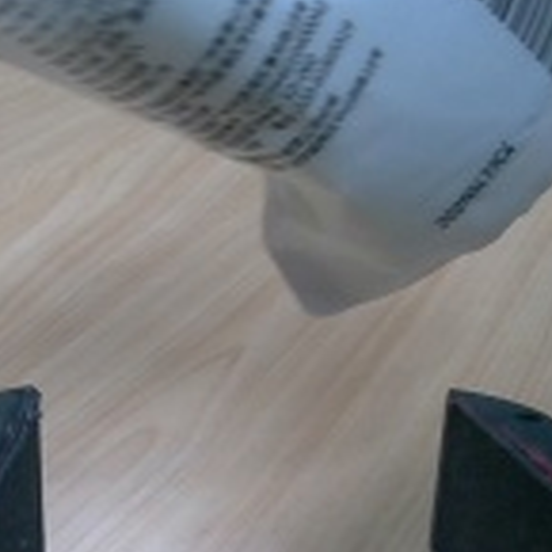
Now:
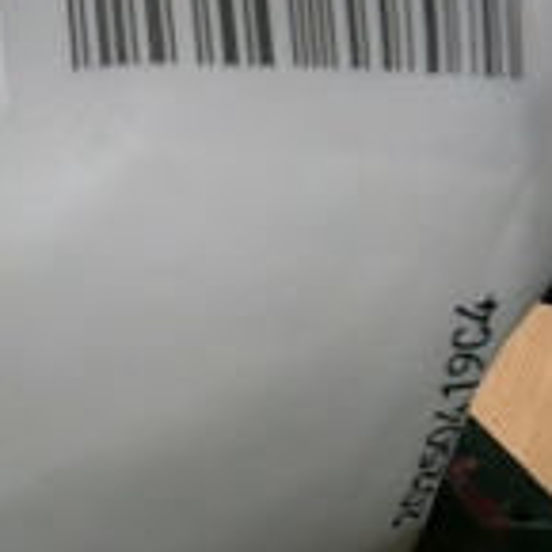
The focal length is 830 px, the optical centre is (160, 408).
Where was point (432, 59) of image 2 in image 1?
out of view
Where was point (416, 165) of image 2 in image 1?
out of view
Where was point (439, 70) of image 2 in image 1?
out of view
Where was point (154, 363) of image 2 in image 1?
out of view
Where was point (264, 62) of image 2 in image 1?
out of view
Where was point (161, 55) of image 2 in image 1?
out of view
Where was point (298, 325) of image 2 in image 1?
out of view
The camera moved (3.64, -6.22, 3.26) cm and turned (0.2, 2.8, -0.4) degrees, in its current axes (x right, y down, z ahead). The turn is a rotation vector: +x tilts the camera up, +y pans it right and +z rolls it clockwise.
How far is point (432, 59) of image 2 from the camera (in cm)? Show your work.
Same point in image 1: out of view, so can't triangulate
Estimated depth ≈ 6.1 cm
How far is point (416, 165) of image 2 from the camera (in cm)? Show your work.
Same point in image 1: out of view, so can't triangulate
Estimated depth ≈ 6.2 cm
